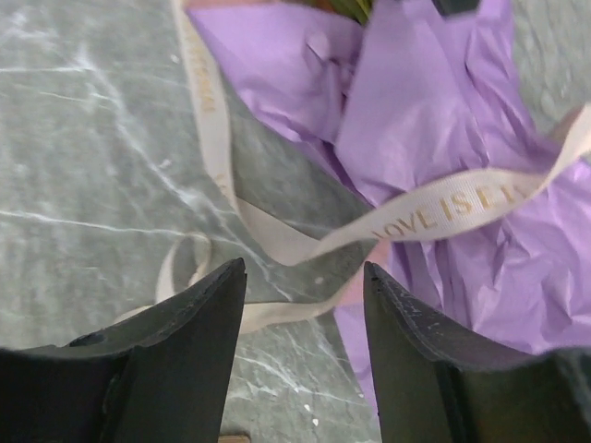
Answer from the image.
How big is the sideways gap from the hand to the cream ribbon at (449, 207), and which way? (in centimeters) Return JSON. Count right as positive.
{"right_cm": 6.0}
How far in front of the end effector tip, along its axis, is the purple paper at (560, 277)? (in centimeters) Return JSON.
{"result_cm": 0.9}
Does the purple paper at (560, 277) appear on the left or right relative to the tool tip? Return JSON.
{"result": "right"}
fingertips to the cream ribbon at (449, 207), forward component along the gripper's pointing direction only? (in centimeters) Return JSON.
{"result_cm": 3.1}
